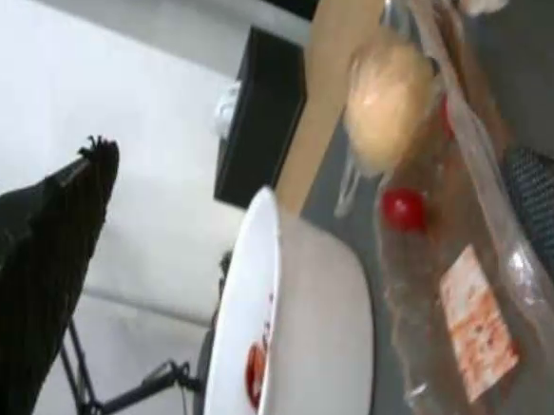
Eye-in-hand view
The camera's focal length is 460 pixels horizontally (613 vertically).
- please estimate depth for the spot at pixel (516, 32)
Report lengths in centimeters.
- Estimated at 27.7 centimeters.
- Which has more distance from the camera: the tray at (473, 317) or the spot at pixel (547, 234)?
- The tray at (473, 317) sits farther back.
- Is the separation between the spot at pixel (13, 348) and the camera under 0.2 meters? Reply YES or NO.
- YES
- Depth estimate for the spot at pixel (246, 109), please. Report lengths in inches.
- Roughly 28.4 inches.
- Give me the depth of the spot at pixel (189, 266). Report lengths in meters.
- 1.064 meters or so.
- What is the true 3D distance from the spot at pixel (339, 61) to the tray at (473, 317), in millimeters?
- It comes to 385 millimeters.
